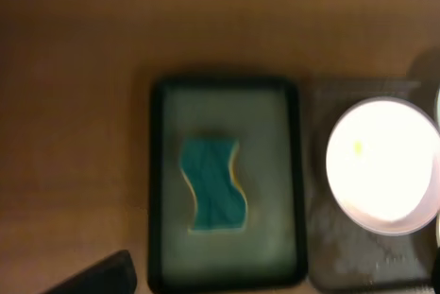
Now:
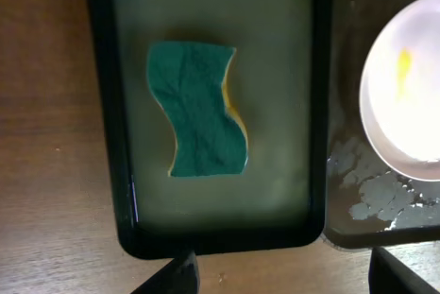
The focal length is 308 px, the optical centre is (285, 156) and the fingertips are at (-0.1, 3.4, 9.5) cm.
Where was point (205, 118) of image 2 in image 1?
[217, 189]
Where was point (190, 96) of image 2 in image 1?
[207, 175]
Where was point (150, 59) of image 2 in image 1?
[182, 152]
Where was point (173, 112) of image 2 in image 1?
[195, 185]
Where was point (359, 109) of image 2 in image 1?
[328, 182]
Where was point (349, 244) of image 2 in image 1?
[334, 293]
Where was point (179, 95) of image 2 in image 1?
[200, 174]
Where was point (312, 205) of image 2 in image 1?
[298, 257]
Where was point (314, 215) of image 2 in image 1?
[301, 264]
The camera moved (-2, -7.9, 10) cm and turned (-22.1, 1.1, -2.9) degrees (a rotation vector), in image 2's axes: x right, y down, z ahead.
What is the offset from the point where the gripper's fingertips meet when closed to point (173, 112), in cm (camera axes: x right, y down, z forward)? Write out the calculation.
Same point in image 1: (195, 185)
Lens distortion: small
Corrected for the turn = (195, 185) rotated by (22.1, -1.1, 2.9) degrees = (186, 58)
Disparity in y = 58 - 112 = -54 px
Pixels from centre = 58 - 156 = -98 px
Depth = (focal length * move down - pixels from centre * move ahead) / disparity = (308 * (-7.9) - (-98) * 10) / (-54) = (-2433.2 - (-980)) / (-54) = -1453.2 / (-54) = 26.9 cm
Right of the camera = (x - centre x) * depth / focal length = (173 - 285) * 26.9 / 308 = -9.8 cm
Down from the camera = (y - centre y) * depth / focal length = (112 - 156) * 26.9 / 308 = -3.8 cm
Offset = (right, down, depth) - fingertips = (-9.8, -3.8, 26.9) - (-0.1, 3.4, 9.5) = (-9.7, -7.2, 17.4) cm
Between the fingers? no
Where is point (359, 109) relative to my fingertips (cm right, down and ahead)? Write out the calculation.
Same point in image 1: (328, 182)
Lens distortion: small
Corrected for the turn = (328, 182) rotated by (22.1, -1.1, 2.9) degrees = (325, 63)
Disparity in y = 63 - 109 = -46 px
Pixels from centre = 63 - 156 = -93 px
Depth = (focal length * move down - pixels from centre * move ahead) / disparity = (308 * (-7.9) - (-93) * 10) / (-46) = (-2433.2 - (-930)) / (-46) = -1503.2 / (-46) = 32.7 cm
Right of the camera = (x - centre x) * depth / focal length = (359 - 285) * 32.7 / 308 = 7.9 cm
Down from the camera = (y - centre y) * depth / focal length = (109 - 156) * 32.7 / 308 = -5.0 cm
Offset = (right, down, depth) - fingertips = (7.9, -5.0, 32.7) - (-0.1, 3.4, 9.5) = (8.0, -8.4, 23.2) cm
Between the fingers? no
